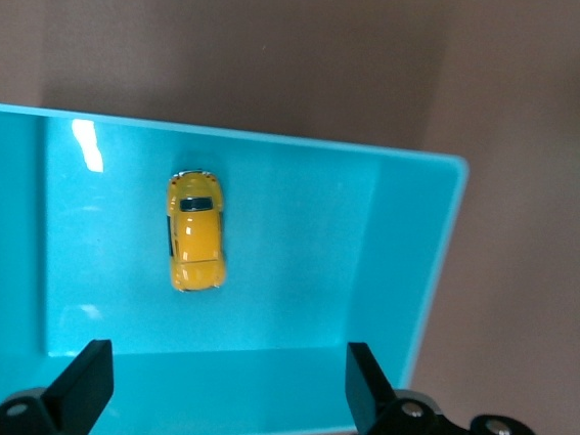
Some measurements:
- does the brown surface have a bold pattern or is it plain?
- it looks plain, with just some soft shadows across it.
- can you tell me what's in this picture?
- a small yellow toy car sits in a bright blue plastic bin on a brown surface, with two black gripper fingers at the bottom edge.
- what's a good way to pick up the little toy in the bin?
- grip it gently by its sides
- Checking alignment with the car at (196,231): does the arm go left or right? Reply in plain English.
- Measured against the claw, the car at (196,231) lies left.
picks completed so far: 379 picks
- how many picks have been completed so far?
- 379 picks have been completed so far.
- How far forward until the jaws are level with the car at (196,231) (centimeters)? Round it. Reply in plain English.
- Moving straight along its axis, the tool tip reaches the level of the car at (196,231) after 15 cm.
